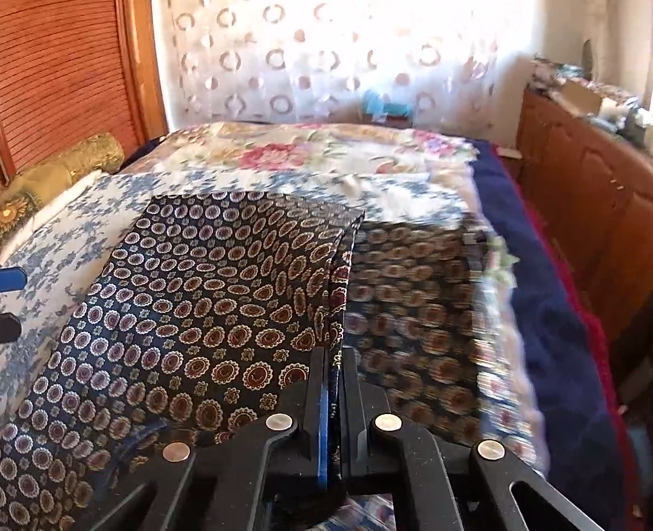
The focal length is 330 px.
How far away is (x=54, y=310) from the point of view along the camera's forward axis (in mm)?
260

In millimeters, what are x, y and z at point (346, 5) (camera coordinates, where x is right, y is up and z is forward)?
(107, 1520, 1509)

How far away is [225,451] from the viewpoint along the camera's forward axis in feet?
0.215

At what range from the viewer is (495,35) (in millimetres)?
1434

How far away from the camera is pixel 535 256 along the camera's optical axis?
692 millimetres

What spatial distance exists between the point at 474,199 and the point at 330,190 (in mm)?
722

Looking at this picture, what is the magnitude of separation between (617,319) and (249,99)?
2311mm

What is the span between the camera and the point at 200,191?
0.419 meters

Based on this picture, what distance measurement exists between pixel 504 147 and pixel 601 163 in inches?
38.08

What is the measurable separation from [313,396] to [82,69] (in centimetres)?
137.4

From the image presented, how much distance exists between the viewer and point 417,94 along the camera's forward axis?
1.795 meters

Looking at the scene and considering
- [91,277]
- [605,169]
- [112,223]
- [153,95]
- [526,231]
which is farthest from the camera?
[153,95]

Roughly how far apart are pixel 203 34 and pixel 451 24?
60.43 inches

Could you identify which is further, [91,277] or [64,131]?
[64,131]

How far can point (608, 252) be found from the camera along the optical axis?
941 mm

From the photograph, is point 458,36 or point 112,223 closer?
point 112,223

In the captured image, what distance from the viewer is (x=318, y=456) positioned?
0.224 feet

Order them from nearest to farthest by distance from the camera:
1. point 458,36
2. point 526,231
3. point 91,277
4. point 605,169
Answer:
point 91,277 < point 526,231 < point 605,169 < point 458,36

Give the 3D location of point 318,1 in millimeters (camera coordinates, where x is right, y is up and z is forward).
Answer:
(-52, 1551, 1511)

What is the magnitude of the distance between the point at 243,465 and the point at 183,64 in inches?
96.85

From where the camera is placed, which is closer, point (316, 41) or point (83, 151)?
point (83, 151)

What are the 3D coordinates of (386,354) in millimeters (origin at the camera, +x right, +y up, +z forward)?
(34, -50, 183)

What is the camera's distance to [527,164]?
5.485 ft
